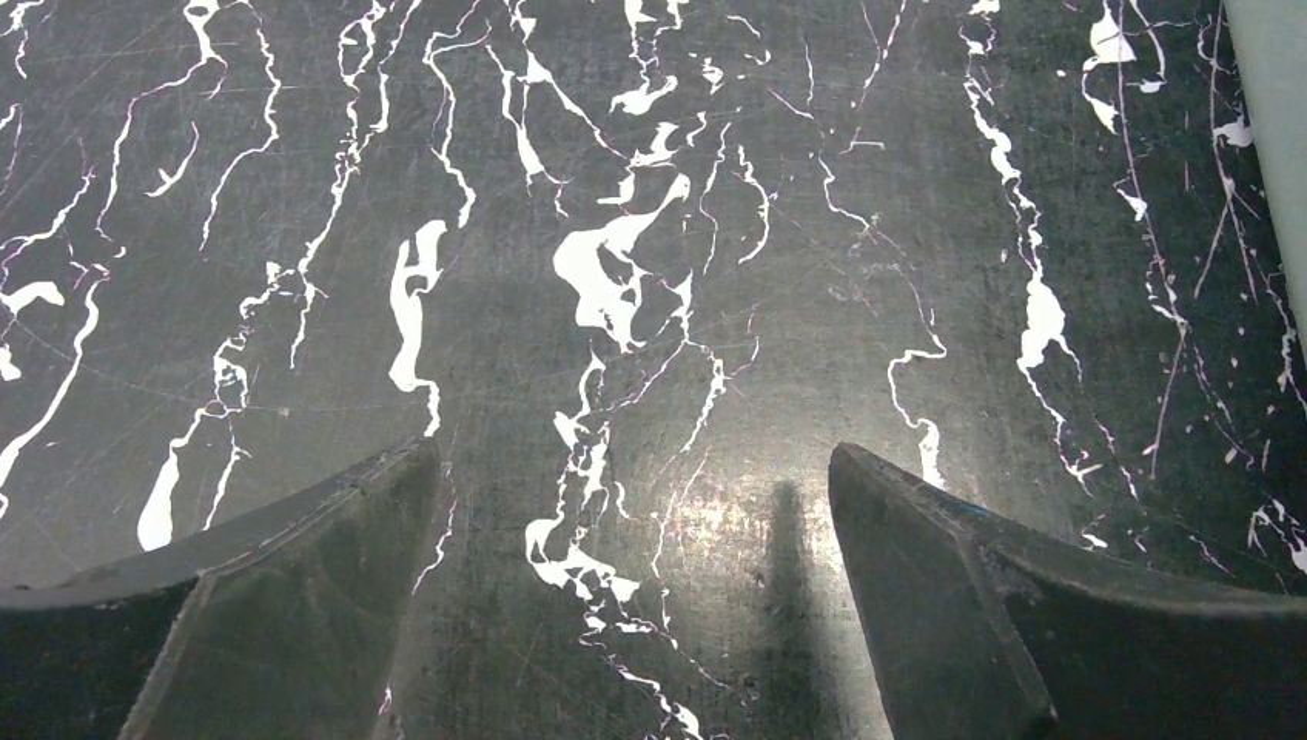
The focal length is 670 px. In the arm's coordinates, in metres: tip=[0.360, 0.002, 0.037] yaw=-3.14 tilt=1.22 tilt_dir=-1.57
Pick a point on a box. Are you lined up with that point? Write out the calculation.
Box: pixel (1276, 124)
Going straight down, the gripper lands at: (630, 476)
Gap right in the picture ~ 0.187 m
Gap up in the picture ~ 0.101 m
Picture right, in the arm's axes = (cos(yaw), sin(yaw)) = (cos(-3.14), sin(-3.14)) = (-1.000, -0.002)
Picture up, in the arm's axes = (-sin(yaw), cos(yaw)) = (0.002, -1.000)
Move = gap right * picture right + gap up * picture up = 0.187 * (-1.000, -0.002) + 0.101 * (0.002, -1.000) = (-0.187, -0.101) m
Goal = tip + move = (0.360, 0.002) + (-0.187, -0.101) = (0.173, -0.099) m
Distance to move = sqrt((-0.187)**2 + (-0.101)**2) = 0.213 m
Lined up (within 0.02 m)? 0.213 >= 0.02, so no
